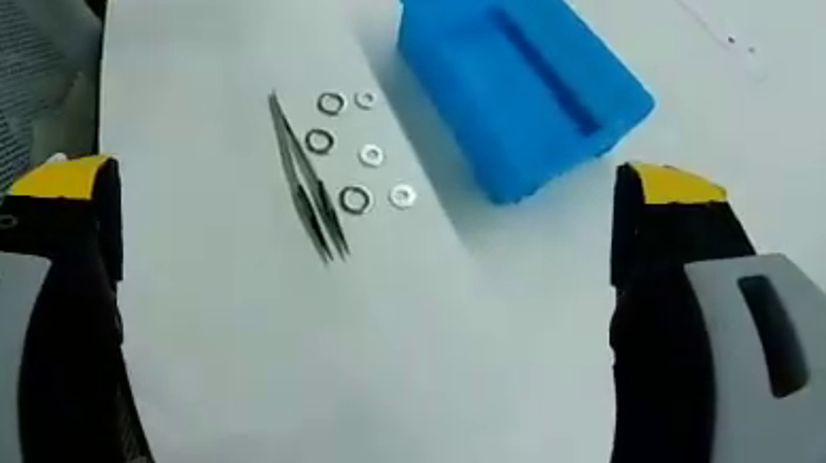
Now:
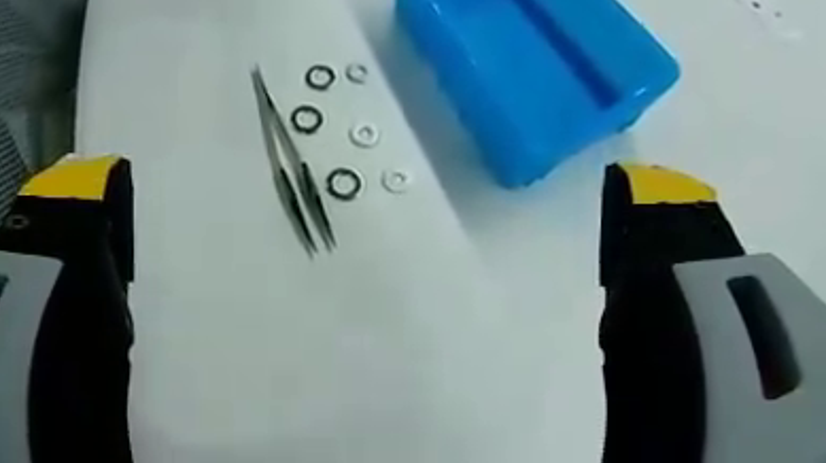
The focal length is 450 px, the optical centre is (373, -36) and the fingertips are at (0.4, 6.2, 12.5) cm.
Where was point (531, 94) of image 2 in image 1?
[520, 122]
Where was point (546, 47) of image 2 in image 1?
[534, 79]
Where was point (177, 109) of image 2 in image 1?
[198, 129]
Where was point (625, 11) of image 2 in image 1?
[606, 48]
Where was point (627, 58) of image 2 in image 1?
[607, 91]
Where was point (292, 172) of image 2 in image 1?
[308, 188]
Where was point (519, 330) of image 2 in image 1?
[511, 330]
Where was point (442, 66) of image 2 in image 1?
[441, 95]
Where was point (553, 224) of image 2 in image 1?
[541, 238]
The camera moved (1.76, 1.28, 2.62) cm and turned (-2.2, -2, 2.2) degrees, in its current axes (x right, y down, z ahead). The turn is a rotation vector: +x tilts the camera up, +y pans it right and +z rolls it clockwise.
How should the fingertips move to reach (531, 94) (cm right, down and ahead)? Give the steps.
In image 1: (520, 122)
Lens distortion: too large to triangulate
Depth by eye ≈ 26.1 cm
Right of the camera ≈ 9.9 cm
Down from the camera ≈ 8.1 cm
From the fingertips = (right, down, depth) − fingertips = (9.9, 8.1, 26.1) − (0.4, 6.2, 12.5) = (9.5, 1.9, 13.6) cm
If I closed now, would that point be between the fingertips? no
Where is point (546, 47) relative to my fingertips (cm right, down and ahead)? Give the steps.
In image 1: (534, 79)
Lens distortion: small
Without the rotation = (534, 79) rotated by (2.2, 2, -2.2) degrees = (554, 56)
Disparity in y = 56 − 47 = 9 px, too small to triangulate
Depth by eye ≈ 29.4 cm
Right of the camera ≈ 12.1 cm
Down from the camera ≈ 5.8 cm
From the fingertips = (right, down, depth) − fingertips = (12.1, 5.8, 29.4) − (0.4, 6.2, 12.5) = (11.7, -0.4, 16.9) cm
If I closed now, would that point be between the fingertips? no
